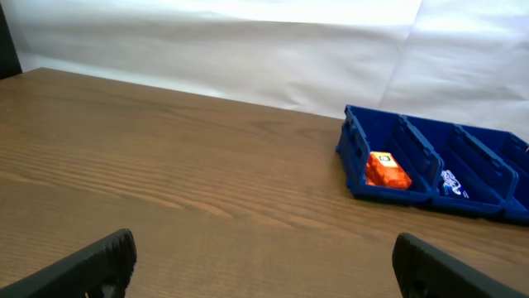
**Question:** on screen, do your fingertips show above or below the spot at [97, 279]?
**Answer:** In the image, the fingertips are above the spot at [97, 279].

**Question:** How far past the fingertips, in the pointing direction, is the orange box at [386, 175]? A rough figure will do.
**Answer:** Roughly 0.25 m ahead of the tips.

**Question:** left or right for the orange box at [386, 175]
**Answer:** Pretty sure it's right.

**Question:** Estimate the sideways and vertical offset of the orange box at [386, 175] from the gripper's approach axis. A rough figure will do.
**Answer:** It's 0.16 m right and 0.12 m down.

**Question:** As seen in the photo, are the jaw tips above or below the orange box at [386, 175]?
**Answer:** The jaw tips appear below the orange box at [386, 175] in the photo.

